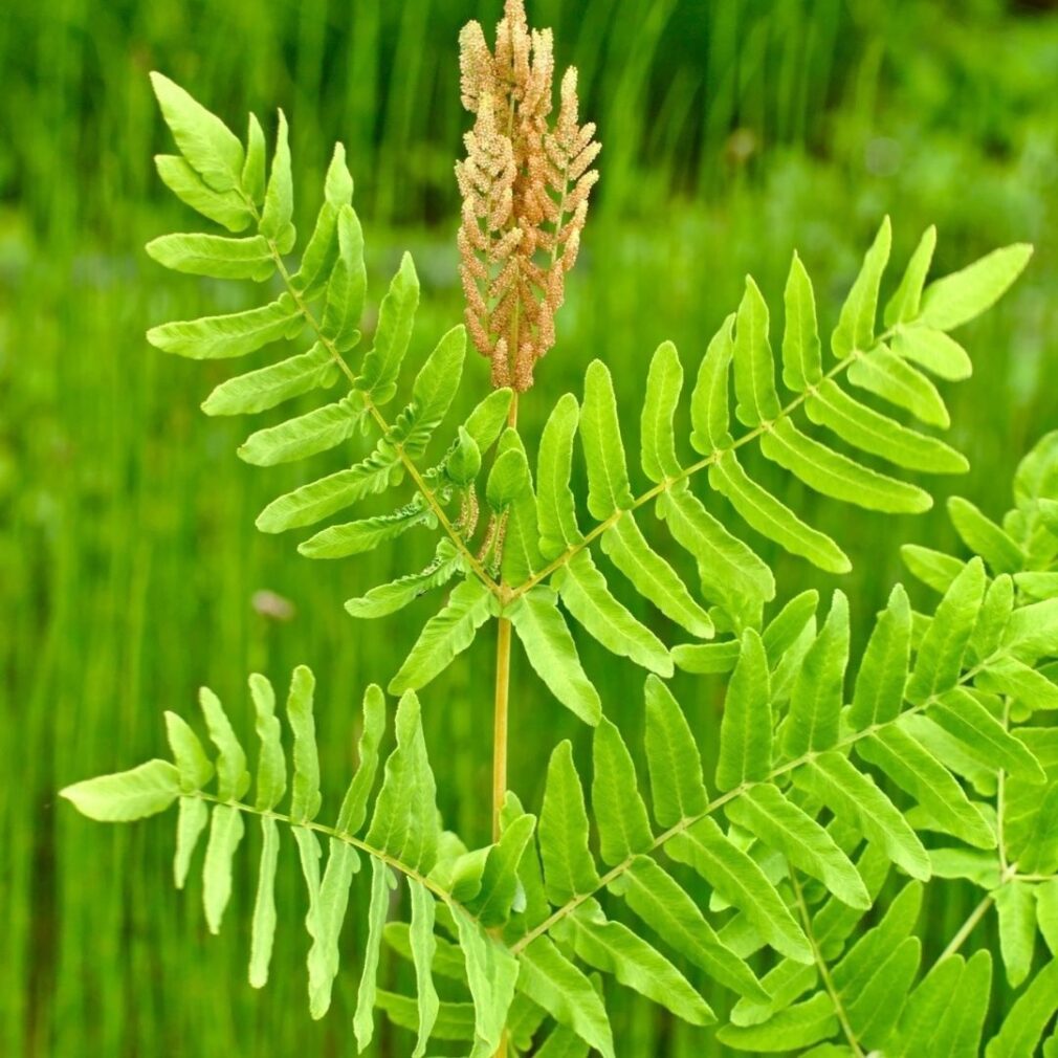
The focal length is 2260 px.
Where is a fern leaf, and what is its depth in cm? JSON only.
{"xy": [746, 718], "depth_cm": 64.5}
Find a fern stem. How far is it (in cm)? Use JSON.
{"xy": [714, 808], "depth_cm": 65.6}
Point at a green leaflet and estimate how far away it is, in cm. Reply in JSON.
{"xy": [372, 952], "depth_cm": 59.6}
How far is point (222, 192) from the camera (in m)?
0.62
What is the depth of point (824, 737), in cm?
65.1
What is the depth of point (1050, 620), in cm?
63.6
